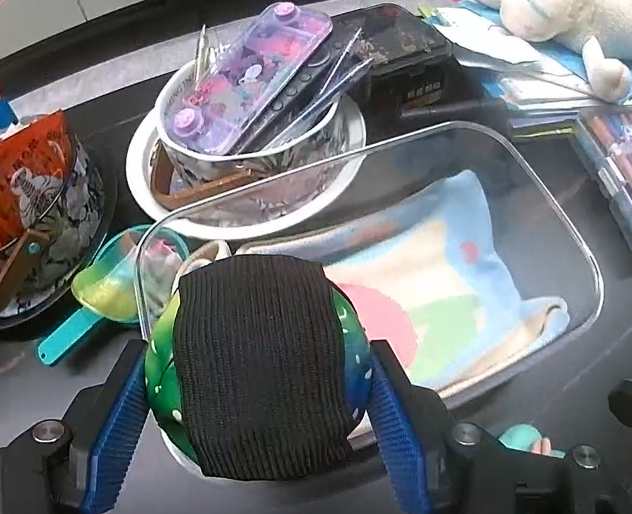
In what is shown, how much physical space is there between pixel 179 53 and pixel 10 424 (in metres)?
1.18

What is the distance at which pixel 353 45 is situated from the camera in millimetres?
304

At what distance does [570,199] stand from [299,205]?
0.24 metres

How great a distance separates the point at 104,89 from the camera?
109.8cm

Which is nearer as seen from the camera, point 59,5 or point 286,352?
point 286,352

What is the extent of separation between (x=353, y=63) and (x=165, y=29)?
1135 mm

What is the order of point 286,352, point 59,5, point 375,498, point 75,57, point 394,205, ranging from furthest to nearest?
point 75,57 > point 59,5 > point 394,205 > point 375,498 > point 286,352

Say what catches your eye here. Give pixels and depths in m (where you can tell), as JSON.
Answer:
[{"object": "snack basket", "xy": [25, 198], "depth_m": 0.249}, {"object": "purple game console", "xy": [248, 80], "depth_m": 0.309}, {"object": "clear plastic container", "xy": [525, 240]}, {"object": "teal toy", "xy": [524, 440], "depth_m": 0.221}, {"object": "black knit band", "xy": [262, 366]}, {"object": "white bowl", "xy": [144, 170], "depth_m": 0.349}]

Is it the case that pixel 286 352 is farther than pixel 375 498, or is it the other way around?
pixel 375 498

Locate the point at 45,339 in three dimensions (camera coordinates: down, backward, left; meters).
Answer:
(0.069, -0.291, 0.213)

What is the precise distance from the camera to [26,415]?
0.26 metres

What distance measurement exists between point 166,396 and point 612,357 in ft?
1.03

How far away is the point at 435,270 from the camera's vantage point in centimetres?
30.0

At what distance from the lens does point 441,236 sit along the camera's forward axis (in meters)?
0.30

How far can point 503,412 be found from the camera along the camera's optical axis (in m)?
0.26

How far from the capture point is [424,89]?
36.4 cm

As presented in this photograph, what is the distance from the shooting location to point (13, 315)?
28.4cm

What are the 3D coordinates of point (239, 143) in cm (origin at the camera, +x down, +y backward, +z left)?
(-8.0, -29.2, 5.3)
